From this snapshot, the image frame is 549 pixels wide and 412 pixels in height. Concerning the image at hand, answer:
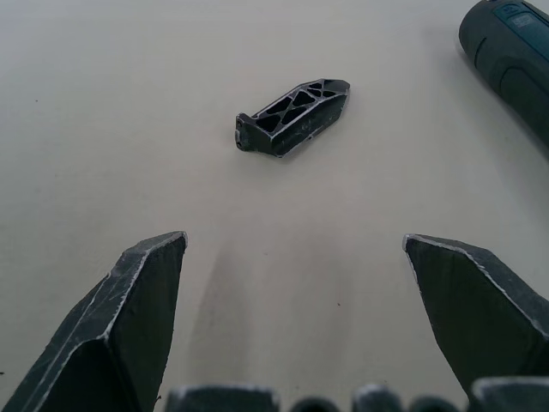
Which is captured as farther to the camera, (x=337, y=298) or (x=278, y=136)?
(x=278, y=136)

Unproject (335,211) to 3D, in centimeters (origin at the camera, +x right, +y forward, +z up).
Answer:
(2.3, 13.9, -0.4)

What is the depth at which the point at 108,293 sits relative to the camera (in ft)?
0.209

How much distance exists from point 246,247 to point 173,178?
49 millimetres

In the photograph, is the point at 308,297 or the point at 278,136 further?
the point at 278,136

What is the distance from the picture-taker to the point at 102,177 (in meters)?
0.148

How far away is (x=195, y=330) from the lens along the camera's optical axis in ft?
0.360

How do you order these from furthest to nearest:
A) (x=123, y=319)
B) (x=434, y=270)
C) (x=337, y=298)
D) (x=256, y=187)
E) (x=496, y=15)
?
1. (x=496, y=15)
2. (x=256, y=187)
3. (x=337, y=298)
4. (x=434, y=270)
5. (x=123, y=319)

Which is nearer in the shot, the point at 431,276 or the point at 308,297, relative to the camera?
the point at 431,276

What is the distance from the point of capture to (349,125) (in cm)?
17.1

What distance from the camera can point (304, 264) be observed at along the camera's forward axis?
0.406ft

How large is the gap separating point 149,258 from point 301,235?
69mm

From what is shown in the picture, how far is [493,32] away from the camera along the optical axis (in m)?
0.186

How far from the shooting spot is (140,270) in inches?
2.72

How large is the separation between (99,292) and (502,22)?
229 millimetres

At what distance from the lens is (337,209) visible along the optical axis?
140mm

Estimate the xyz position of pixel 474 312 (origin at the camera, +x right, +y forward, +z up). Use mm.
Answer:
(41, 70, -23)

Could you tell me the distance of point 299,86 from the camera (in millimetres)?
168

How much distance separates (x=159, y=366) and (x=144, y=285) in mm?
19

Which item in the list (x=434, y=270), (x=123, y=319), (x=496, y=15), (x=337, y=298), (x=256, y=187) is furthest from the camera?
(x=496, y=15)

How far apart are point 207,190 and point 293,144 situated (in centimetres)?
4.6

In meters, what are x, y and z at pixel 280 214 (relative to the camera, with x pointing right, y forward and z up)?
(0.001, 0.138, -0.005)

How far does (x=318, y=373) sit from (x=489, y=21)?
208 mm
